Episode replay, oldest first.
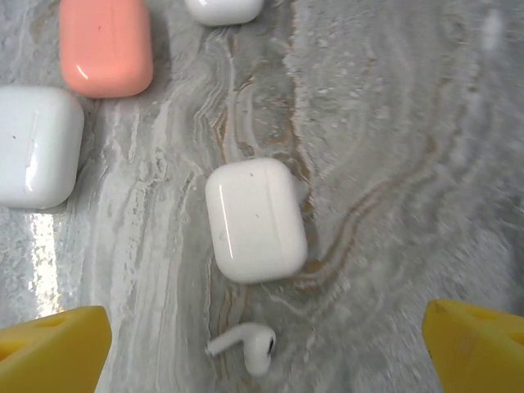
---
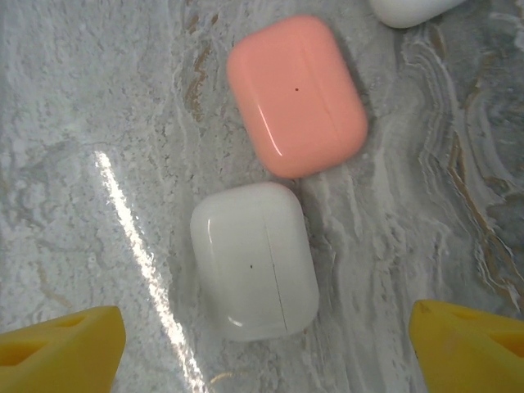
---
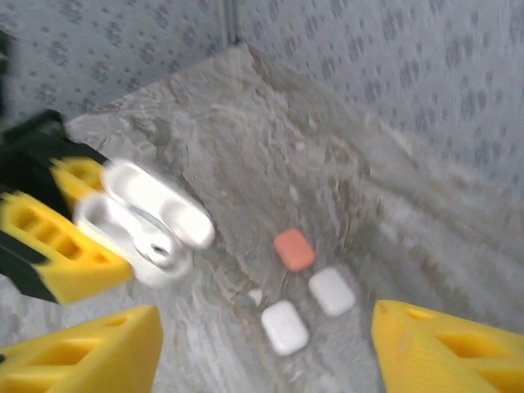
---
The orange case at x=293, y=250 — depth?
~439mm
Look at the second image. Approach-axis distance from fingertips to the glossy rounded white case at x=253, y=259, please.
~26mm
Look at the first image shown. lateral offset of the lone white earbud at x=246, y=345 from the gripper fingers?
9mm left
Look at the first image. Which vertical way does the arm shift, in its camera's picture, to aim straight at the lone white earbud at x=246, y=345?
down
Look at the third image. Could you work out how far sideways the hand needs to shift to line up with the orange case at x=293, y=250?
42mm right
